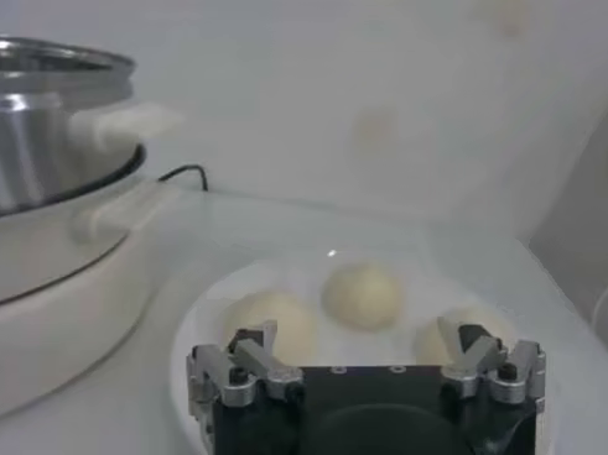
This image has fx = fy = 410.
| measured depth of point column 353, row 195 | 24.8 in. |
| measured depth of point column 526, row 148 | 22.3 in. |
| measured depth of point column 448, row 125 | 22.3 in. |
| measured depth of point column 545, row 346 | 15.2 in. |
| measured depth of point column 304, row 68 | 22.0 in. |
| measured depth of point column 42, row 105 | 9.3 in. |
